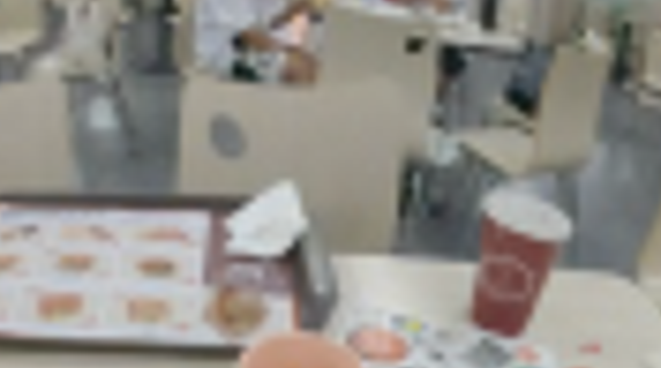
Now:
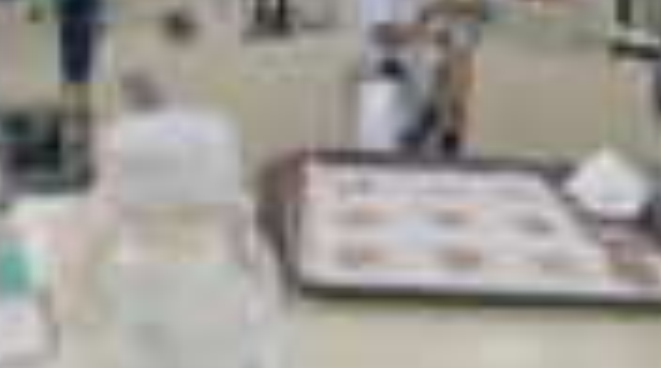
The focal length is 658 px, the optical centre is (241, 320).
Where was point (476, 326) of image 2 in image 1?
out of view
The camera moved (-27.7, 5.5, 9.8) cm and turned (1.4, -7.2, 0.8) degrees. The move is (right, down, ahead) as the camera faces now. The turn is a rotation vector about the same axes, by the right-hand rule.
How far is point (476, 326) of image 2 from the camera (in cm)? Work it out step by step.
Same point in image 1: out of view, so can't triangulate
Depth: about 45.8 cm
